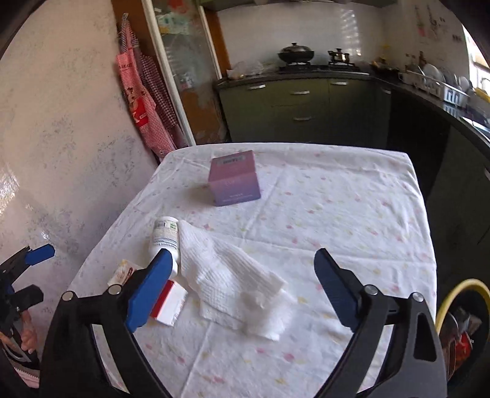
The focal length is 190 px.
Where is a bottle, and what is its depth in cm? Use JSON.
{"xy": [165, 233], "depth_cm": 24.1}
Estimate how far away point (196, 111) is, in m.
1.110
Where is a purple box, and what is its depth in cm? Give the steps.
Position in the image: (234, 181)
Endpoints: (208, 183), (256, 174)
Apparent span = √((256 − 208)² + (183 − 174)²) = 49 px
Physical span ≈ 7.6 cm
Depth = focal length × physical span / apparent span = 190 × 7.6 / 49 = 29.5 cm
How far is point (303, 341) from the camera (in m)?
0.144
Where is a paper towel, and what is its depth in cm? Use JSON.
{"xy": [233, 282], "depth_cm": 20.7}
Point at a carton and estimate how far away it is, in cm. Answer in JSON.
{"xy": [170, 302], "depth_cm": 18.0}
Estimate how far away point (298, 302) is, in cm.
17.8
